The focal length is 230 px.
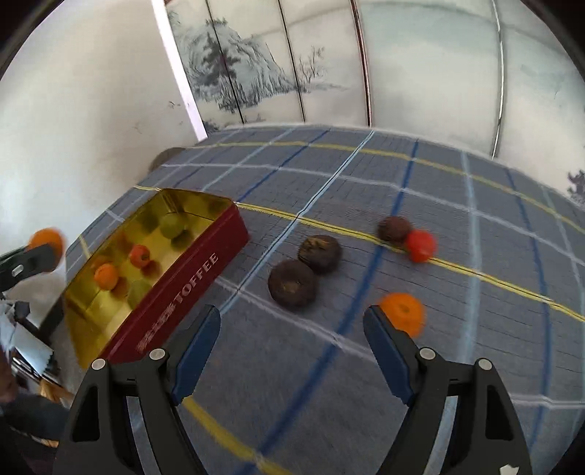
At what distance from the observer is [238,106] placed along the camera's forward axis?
49.41 inches

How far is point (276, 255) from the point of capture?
8.98 inches

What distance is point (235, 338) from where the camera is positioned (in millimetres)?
171

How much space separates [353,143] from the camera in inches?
15.62

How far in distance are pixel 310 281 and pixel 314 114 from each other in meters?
1.077

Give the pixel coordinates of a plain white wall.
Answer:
(91, 109)

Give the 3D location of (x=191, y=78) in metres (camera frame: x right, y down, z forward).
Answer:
(-0.766, -1.298, 1.222)

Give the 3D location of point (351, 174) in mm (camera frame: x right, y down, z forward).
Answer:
(89, -109, 312)

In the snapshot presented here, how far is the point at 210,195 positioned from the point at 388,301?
0.703 ft

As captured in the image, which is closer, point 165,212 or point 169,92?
point 165,212

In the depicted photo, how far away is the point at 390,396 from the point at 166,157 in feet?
6.200

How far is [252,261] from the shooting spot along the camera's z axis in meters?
0.229

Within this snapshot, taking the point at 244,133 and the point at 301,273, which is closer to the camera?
the point at 301,273

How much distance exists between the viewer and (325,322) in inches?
6.65

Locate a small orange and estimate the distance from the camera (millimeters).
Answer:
(404, 313), 133 millimeters

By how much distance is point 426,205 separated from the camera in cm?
24.0

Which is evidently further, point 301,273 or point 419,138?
point 419,138

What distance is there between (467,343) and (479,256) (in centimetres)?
10.1

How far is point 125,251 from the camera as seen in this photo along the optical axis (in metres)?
0.273
